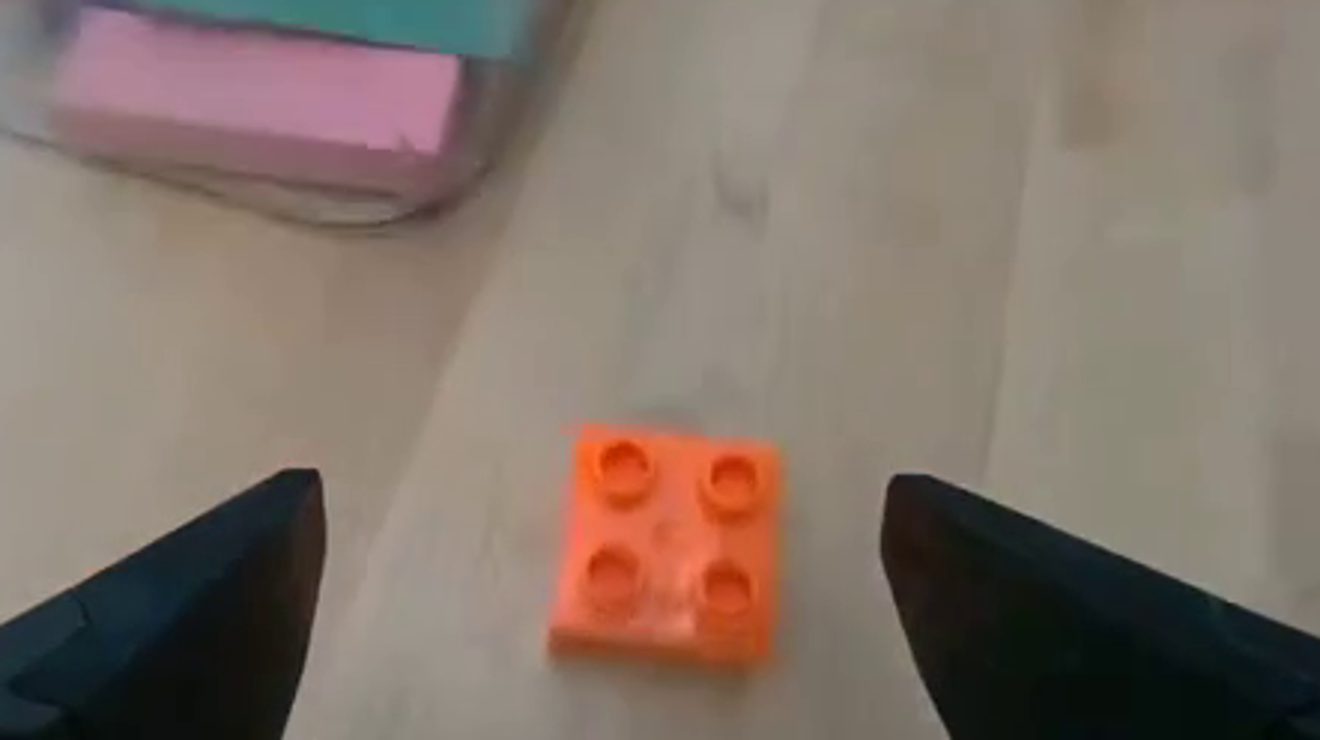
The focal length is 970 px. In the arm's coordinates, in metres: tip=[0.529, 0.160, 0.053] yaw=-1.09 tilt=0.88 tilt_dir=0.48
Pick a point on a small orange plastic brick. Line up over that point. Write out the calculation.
Small orange plastic brick: pixel (667, 577)
Spot straight below the gripper: (591, 609)
Offset right in the picture ≈ 0.010 m
Offset up in the picture ≈ 0.005 m
Picture right, in the arm's axes = (cos(yaw), sin(yaw)) = (cos(-1.09), sin(-1.09)) = (0.462, -0.887)
Picture up, in the arm's axes = (-sin(yaw), cos(yaw)) = (0.887, 0.462)
Move = offset right × picture right + offset up × picture up = 0.010 × (0.462, -0.887) + 0.005 × (0.887, 0.462) = (0.009, -0.007) m
Target = tip + move = (0.529, 0.160) + (0.009, -0.007) = (0.538, 0.153) m
Distance to move = √(0.009² + (-0.007)²) = 0.011 m
Already lined up (within 0.02 m)? 0.011 < 0.02, so yes
